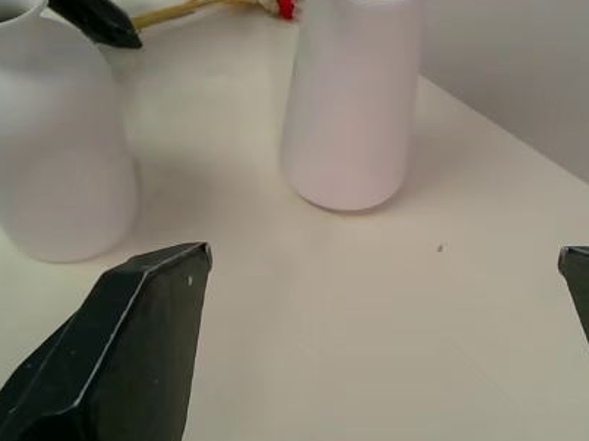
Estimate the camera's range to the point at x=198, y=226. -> 34.6cm
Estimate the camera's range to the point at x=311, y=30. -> 27.9cm
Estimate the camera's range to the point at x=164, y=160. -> 37.4cm
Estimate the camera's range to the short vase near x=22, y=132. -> 25.3cm
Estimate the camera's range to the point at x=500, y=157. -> 39.9cm
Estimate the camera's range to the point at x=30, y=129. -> 25.3cm
